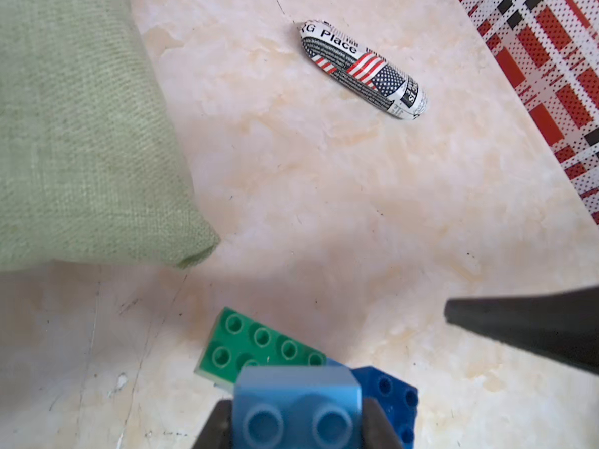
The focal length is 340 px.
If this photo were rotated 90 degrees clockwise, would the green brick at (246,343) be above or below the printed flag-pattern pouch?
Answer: Above
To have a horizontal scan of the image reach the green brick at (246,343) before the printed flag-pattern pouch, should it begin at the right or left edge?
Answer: Left
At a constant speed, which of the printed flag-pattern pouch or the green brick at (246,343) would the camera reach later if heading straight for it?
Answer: The printed flag-pattern pouch
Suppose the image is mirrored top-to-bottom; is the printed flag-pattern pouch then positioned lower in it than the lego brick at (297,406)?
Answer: Yes
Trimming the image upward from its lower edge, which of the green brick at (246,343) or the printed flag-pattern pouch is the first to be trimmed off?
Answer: The green brick
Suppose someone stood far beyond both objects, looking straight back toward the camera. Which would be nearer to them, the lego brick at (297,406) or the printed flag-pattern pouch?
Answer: The printed flag-pattern pouch
